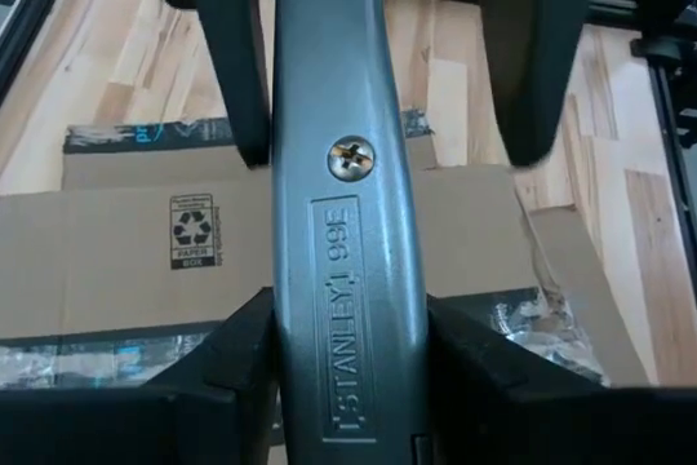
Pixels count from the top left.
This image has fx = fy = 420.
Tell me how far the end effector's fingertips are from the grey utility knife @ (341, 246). 3.3 centimeters
